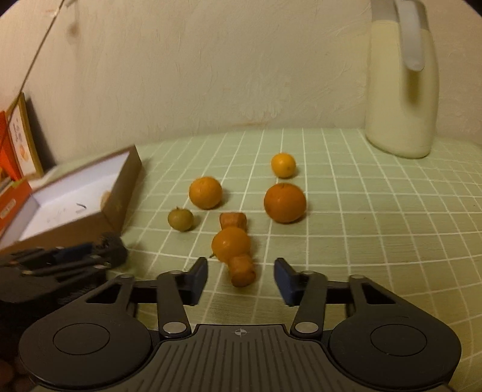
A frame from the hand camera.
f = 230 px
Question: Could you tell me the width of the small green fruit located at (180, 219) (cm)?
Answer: 3.0 centimetres

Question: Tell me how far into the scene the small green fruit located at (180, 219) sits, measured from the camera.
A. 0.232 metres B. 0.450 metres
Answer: A.

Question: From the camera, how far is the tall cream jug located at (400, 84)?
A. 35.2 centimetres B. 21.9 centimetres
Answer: B.

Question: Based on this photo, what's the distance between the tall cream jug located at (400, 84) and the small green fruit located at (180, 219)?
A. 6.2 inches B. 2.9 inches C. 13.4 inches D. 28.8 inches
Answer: C.

